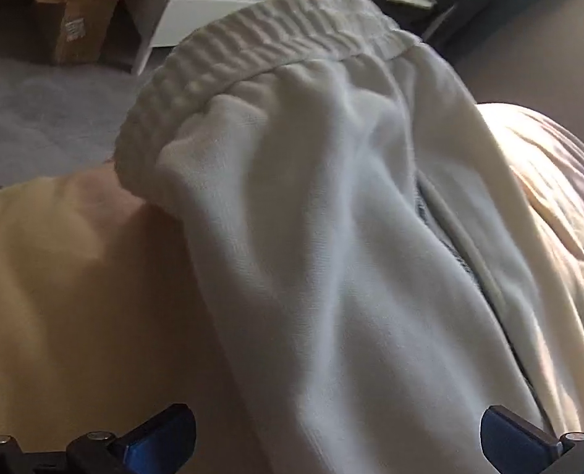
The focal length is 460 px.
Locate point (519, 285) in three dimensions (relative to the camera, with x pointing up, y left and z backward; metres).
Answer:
(-0.027, -0.139, -0.258)

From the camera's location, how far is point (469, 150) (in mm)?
265

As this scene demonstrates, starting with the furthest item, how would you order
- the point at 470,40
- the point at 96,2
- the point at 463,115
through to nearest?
the point at 470,40 → the point at 96,2 → the point at 463,115

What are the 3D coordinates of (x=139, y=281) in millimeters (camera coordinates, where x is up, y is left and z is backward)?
(-18, 65, -191)

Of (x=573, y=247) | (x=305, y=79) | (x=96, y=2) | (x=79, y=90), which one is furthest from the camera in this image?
(x=79, y=90)

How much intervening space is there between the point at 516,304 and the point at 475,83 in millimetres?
1756

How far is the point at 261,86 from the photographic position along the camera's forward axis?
16.0cm

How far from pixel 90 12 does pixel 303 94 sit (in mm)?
1020

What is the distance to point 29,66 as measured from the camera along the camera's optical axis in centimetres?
99.3

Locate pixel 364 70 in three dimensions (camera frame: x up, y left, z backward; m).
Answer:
(0.071, -0.029, -0.185)

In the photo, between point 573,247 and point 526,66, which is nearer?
point 573,247

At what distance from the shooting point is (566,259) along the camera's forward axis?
38.9cm

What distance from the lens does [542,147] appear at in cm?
50.1

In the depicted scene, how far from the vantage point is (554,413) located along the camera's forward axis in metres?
0.25

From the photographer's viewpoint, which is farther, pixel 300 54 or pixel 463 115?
pixel 463 115

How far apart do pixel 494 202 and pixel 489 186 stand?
0.01m

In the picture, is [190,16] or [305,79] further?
[190,16]

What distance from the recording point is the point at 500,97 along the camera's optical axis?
167.9cm

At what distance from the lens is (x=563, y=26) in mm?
1410

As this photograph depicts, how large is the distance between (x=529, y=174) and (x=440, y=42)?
1537 mm

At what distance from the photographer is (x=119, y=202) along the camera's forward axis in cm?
21.4

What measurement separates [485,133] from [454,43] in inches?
67.35

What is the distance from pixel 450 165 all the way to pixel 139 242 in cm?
17.7
